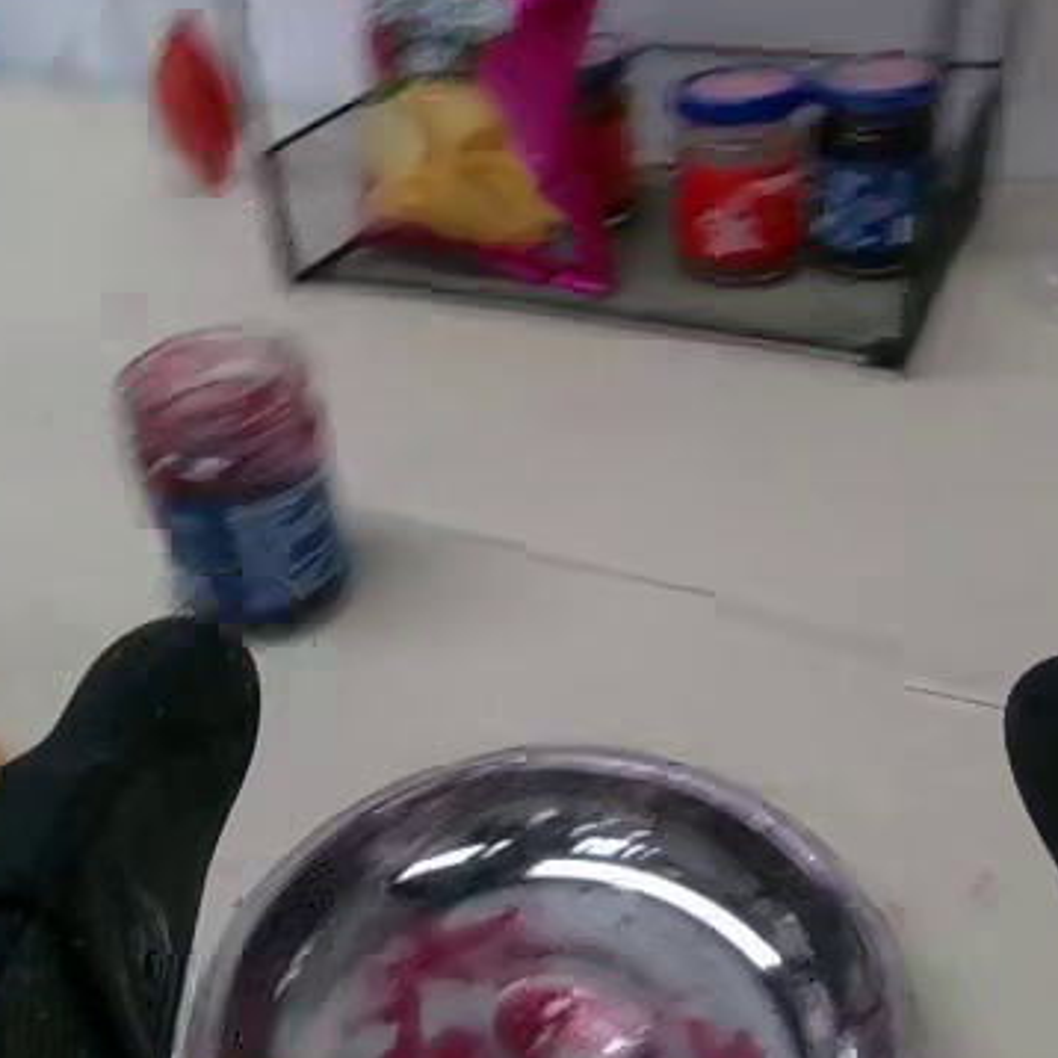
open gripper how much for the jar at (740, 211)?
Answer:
~2.1 inches.
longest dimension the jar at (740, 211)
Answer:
~3.5 inches.
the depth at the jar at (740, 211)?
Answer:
~19.7 inches.
